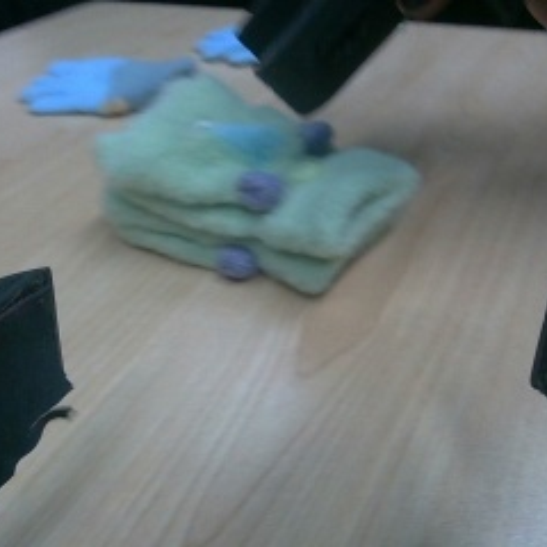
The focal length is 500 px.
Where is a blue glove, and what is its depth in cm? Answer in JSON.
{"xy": [103, 85], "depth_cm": 34.0}
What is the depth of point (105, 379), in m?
0.163
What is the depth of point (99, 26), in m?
0.499
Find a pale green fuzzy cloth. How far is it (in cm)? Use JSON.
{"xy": [206, 137], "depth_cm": 18.6}
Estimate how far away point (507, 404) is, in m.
0.144
